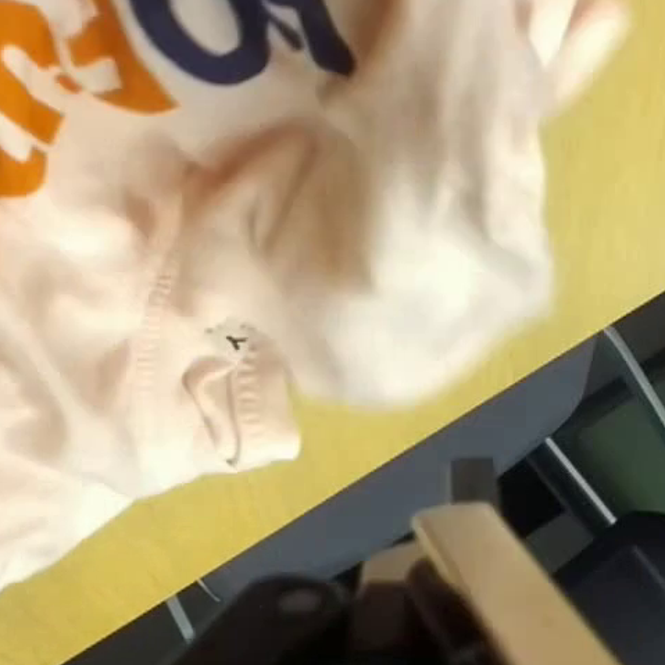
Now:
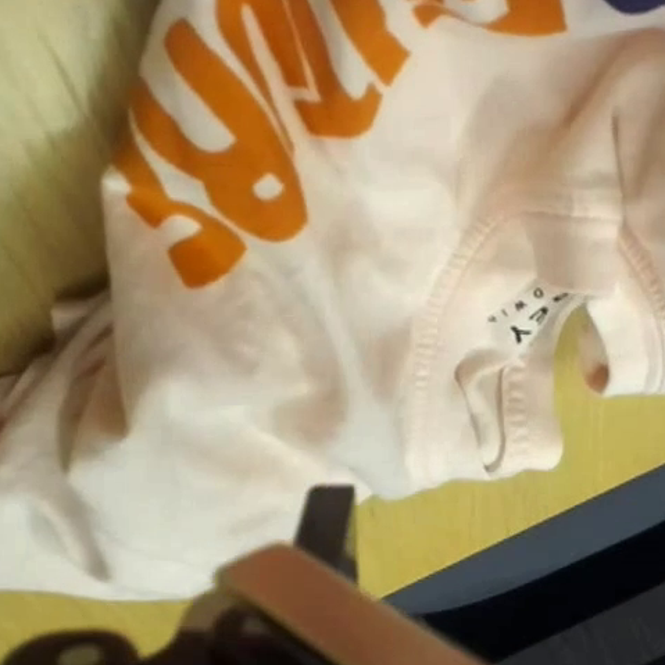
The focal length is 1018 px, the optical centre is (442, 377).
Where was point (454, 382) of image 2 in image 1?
[182, 389]
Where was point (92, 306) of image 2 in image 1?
out of view
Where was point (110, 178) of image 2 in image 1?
out of view
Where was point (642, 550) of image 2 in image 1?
hidden
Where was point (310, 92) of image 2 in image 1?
out of view
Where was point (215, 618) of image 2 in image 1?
on the gripper
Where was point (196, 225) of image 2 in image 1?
out of view
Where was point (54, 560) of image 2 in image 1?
out of view
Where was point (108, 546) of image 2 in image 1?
out of view
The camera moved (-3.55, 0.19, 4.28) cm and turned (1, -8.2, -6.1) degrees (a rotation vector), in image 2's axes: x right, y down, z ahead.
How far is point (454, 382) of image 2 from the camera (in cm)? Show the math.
Match in image 1: (182, 389)
Lens distortion: small
Corrected for the turn = (182, 389) rotated by (-1, 8.2, 6.1) degrees = (332, 387)
Disparity in x = 332 - 454 = -122 px
Pixels from centre = 332 - 442 = -110 px
Depth = (focal length * move right - pixels from centre * move ahead) / disparity = (1018 * (-3.55) - (-110) * 4.28) / (-122) = (-3613.9 - (-470.8)) / (-122) = -3143.1 / (-122) = 25.8 cm
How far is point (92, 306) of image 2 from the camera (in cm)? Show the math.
Match in image 1: out of view, so can't triangulate
Depth by eye ≈ 22.7 cm
